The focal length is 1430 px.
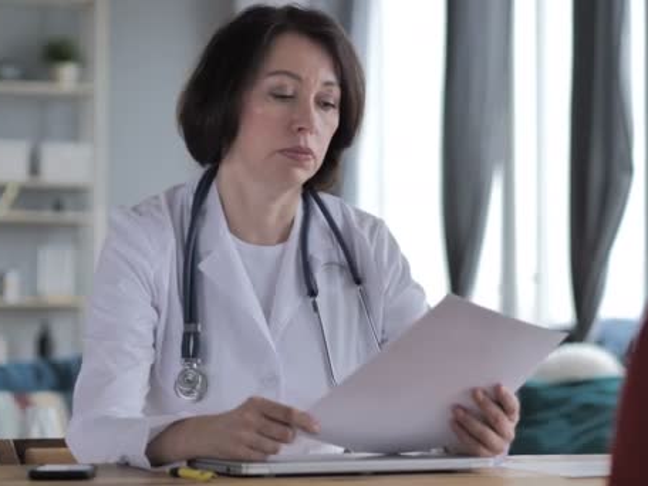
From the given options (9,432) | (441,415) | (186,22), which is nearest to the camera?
(441,415)

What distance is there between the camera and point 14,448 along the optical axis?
2191 millimetres

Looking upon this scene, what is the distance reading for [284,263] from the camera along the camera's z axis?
2.32 m

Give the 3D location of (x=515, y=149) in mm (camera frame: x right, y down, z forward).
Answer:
(664, -324, 4978)

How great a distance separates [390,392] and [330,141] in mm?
885

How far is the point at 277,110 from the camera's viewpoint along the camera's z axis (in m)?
2.31

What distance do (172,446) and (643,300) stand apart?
9.03 feet

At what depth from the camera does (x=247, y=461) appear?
68.2 inches

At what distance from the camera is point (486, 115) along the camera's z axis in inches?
191

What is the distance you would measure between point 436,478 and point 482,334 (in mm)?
200

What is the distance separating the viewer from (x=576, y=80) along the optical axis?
4.24 m

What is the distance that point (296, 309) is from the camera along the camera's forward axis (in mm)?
2289

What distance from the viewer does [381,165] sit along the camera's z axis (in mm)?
5986

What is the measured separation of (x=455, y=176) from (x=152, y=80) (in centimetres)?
254

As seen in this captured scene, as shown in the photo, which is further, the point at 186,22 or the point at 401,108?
the point at 186,22

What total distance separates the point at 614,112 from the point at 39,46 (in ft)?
12.0

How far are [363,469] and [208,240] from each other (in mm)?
642

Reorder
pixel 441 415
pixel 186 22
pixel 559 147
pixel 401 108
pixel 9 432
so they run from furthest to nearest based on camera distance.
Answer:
pixel 186 22 > pixel 401 108 > pixel 559 147 > pixel 9 432 > pixel 441 415

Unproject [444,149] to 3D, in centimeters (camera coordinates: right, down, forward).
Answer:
(42, -32, 498)

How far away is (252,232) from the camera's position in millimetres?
2375

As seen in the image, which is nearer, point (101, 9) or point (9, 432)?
point (9, 432)

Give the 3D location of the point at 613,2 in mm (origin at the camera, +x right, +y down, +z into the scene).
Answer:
(834, -695, 4133)

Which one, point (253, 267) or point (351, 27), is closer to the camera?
point (253, 267)
